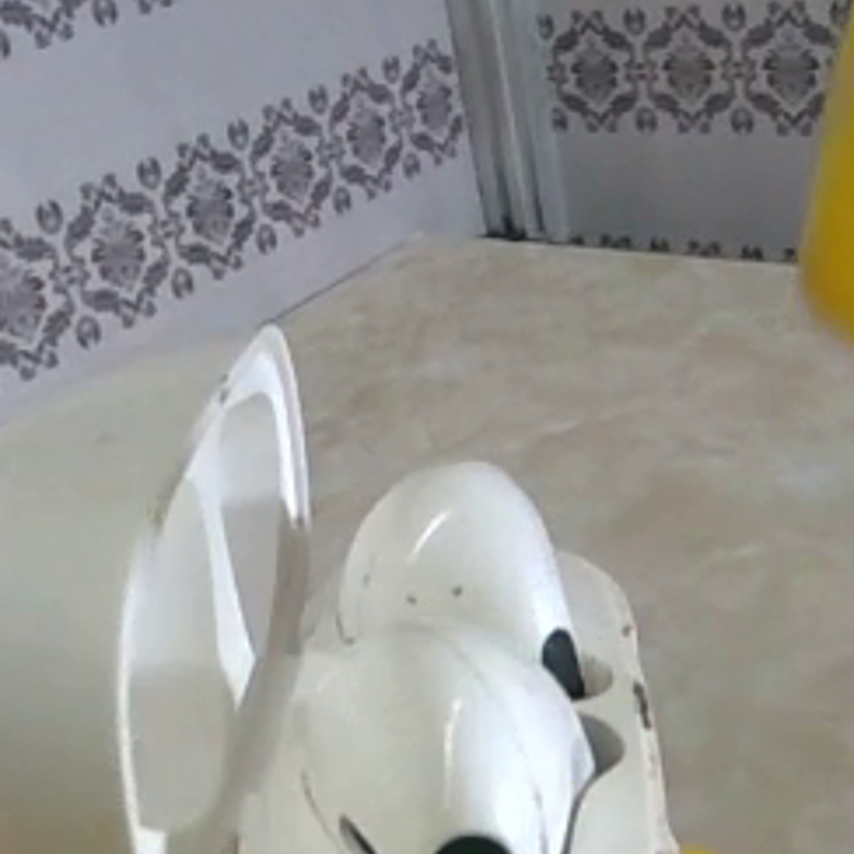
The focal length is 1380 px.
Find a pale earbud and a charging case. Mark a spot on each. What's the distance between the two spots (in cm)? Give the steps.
Pale earbud: pixel (446, 750), depth ≈ 6.1 cm
Charging case: pixel (103, 600), depth ≈ 5.5 cm
Gap in the image plane ≈ 1.6 cm
Depth gap = 6.1 − 5.5 = 0.6 cm
Total distance = √(gap in the image plane² + depth gap²) = √(1.6² + 0.6²) = 1.7 cm
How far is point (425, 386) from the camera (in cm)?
61.2
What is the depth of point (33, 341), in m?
0.614
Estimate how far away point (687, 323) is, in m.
0.625
